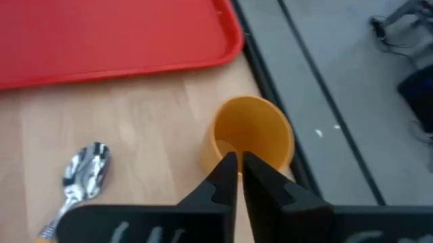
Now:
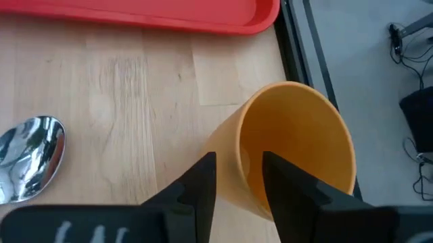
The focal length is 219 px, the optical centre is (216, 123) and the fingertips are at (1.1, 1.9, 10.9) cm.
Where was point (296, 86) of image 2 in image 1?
[247, 98]
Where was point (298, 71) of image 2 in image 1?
[264, 84]
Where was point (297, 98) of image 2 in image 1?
[251, 105]
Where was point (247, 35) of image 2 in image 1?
[222, 64]
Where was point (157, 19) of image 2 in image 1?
[154, 67]
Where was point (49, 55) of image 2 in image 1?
[90, 105]
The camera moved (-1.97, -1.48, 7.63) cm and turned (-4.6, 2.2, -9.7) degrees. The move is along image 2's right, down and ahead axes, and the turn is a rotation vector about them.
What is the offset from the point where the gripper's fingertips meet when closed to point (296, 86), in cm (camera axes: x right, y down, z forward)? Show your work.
Same point in image 1: (247, 98)
Lens distortion: small
With the camera's turn undone = (247, 98) rotated by (4.6, -2.2, 9.7) degrees = (244, 85)
Parallax in x = 244 - 296 = -52 px
Pixels from centre = 244 - 216 = 28 px
Depth = (focal length × move right - pixels from centre × move ahead) / parallax = (219 × (-1.97) - 28 × 7.63) / (-52) = (-431.43 - 213.64) / (-52) = -645.07 / (-52) = 12.4 cm
Right of the camera = (x - centre x) × depth / focal length = (296 - 216) × 12.4 / 219 = 4.5 cm
Down from the camera = (y - centre y) × depth / focal length = (86 - 123) × 12.4 / 219 = -2.1 cm
From the fingertips = (right, down, depth) - fingertips = (4.5, -2.1, 12.4) - (1.1, 1.9, 10.9) = (3.4, -4.0, 1.5) cm
Would the fingertips close on that exact spot? no
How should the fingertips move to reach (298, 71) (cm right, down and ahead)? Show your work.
Same point in image 1: (264, 84)
Lens distortion: small
With the camera's turn undone = (264, 84) rotated by (4.6, -2.2, 9.7) degrees = (263, 74)
Parallax in x = 263 - 298 = -35 px
Pixels from centre = 263 - 216 = 47 px
Depth = (focal length × move right - pixels from centre × move ahead) / parallax = (219 × (-1.97) - 47 × 7.63) / (-35) = (-431.43 - 358.61) / (-35) = -790.04 / (-35) = 22.6 cm
Right of the camera = (x - centre x) × depth / focal length = (298 - 216) × 22.6 / 219 = 8.5 cm
Down from the camera = (y - centre y) × depth / focal length = (71 - 123) × 22.6 / 219 = -5.4 cm
From the fingertips = (right, down, depth) - fingertips = (8.5, -5.4, 22.6) - (1.1, 1.9, 10.9) = (7.4, -7.3, 11.7) cm
Would the fingertips close on that exact spot? no
